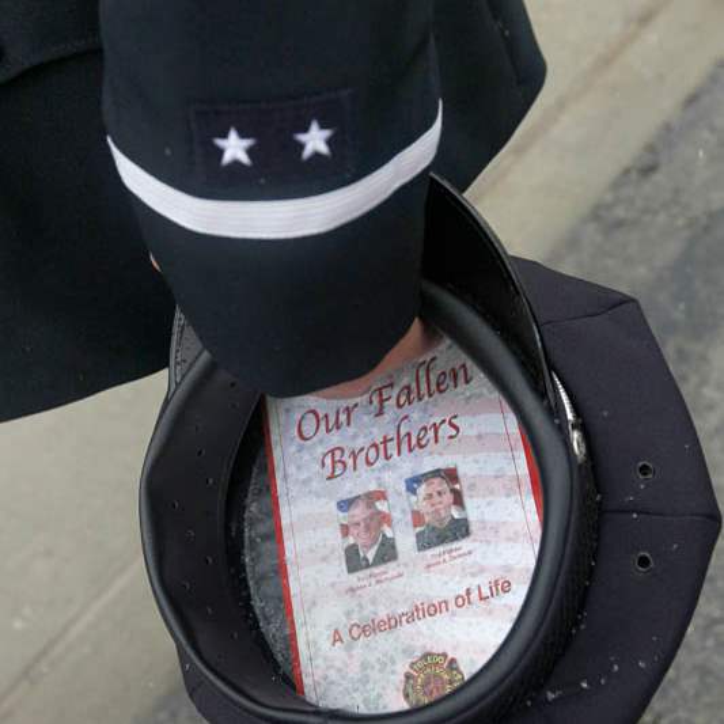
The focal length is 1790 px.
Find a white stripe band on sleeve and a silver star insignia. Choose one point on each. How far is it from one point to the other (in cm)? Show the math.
White stripe band on sleeve: pixel (285, 208), depth ≈ 80.5 cm
Silver star insignia: pixel (235, 148), depth ≈ 79.2 cm
Gap across the image ≈ 3.3 cm
Depth gap = 80.5 − 79.2 = 1.3 cm
Distance = √(gap across the image² + depth gap²) = √(3.3² + 1.3²) = 3.5 cm
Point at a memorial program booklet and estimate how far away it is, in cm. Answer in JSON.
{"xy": [401, 531], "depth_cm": 103.4}
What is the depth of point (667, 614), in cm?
99.2
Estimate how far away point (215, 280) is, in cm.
83.9
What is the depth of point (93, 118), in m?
0.98
